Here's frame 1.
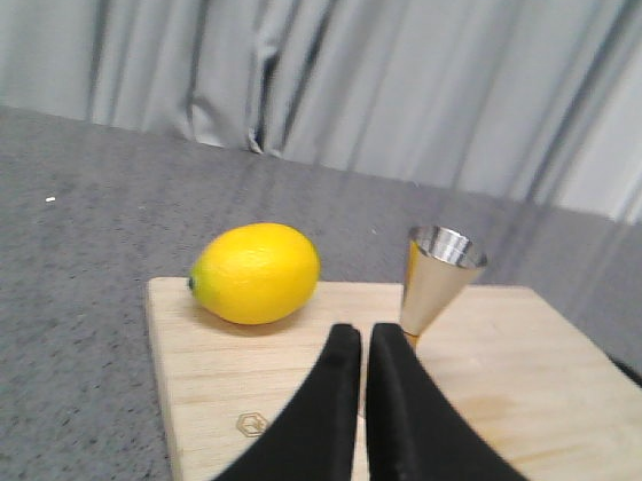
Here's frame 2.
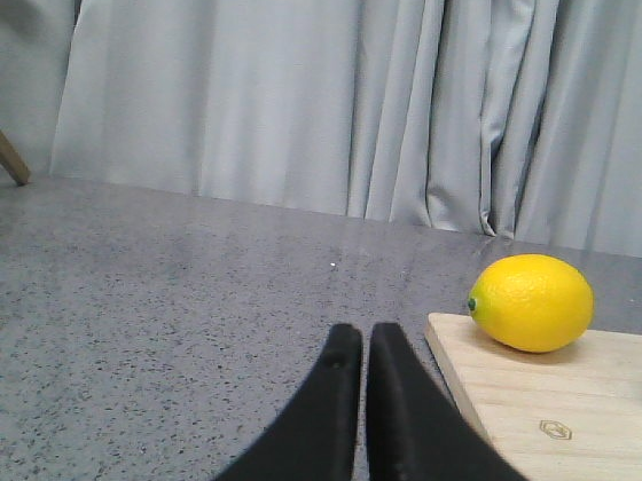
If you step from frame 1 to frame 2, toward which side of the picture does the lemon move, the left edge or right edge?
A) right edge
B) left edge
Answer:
A
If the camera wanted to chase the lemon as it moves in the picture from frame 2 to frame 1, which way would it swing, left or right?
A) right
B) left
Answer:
B
